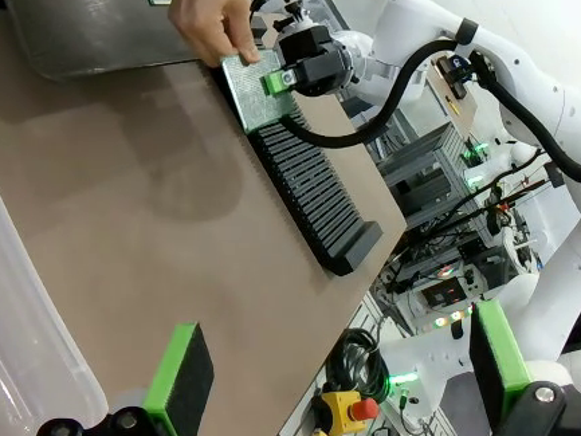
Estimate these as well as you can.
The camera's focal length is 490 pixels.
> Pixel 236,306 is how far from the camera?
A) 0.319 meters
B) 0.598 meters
B
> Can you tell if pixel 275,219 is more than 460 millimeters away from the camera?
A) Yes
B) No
A
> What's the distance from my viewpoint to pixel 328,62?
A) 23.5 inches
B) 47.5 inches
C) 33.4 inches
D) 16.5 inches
A
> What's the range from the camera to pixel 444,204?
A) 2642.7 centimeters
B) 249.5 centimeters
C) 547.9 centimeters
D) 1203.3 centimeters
B
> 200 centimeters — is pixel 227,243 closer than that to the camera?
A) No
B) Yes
B
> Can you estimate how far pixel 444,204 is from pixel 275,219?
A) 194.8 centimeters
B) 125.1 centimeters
A
